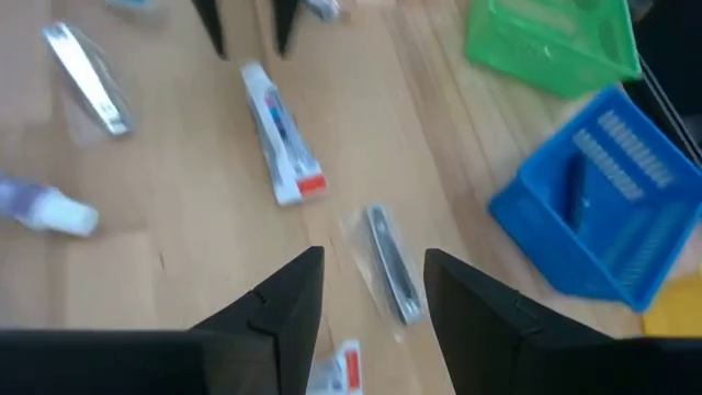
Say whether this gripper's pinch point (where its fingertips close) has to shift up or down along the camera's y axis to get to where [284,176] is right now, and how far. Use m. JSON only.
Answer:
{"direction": "up", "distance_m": 0.033}

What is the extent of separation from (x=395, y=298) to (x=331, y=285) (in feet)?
0.132

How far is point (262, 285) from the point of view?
76mm

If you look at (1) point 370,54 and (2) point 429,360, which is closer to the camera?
(2) point 429,360

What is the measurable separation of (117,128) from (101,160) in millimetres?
21

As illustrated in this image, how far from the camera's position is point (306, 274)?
8.3 cm

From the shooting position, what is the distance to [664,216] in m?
0.276

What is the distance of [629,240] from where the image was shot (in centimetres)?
27.6

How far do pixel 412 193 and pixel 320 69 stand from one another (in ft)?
0.401

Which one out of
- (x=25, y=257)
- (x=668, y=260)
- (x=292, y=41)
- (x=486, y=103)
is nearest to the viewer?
(x=25, y=257)

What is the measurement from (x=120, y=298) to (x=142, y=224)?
4.2cm

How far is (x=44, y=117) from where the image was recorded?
211 mm

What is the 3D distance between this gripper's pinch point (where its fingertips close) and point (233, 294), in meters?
0.128

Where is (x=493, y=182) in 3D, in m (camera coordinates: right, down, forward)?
(0.117, -0.013, 0.288)

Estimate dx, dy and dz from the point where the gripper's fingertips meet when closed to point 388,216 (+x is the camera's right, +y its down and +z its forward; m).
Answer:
(0.017, -0.006, 0.140)

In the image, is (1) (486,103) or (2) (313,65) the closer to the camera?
(2) (313,65)

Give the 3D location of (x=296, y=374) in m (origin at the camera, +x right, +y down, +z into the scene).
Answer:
(-0.011, 0.036, 0.073)

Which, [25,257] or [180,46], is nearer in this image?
[25,257]

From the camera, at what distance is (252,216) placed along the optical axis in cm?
22.4

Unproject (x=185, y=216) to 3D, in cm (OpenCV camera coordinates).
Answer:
(-9.8, 1.0, 21.3)

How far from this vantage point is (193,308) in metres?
0.196

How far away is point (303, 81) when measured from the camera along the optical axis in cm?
27.3

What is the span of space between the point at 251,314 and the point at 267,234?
162 millimetres

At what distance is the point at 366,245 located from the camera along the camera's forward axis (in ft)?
0.778

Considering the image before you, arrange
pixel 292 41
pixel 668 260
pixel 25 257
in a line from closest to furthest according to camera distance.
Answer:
pixel 25 257, pixel 668 260, pixel 292 41

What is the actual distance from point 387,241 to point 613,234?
207mm

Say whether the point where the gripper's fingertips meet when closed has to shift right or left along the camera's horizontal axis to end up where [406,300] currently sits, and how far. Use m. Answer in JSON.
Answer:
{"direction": "right", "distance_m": 0.024}
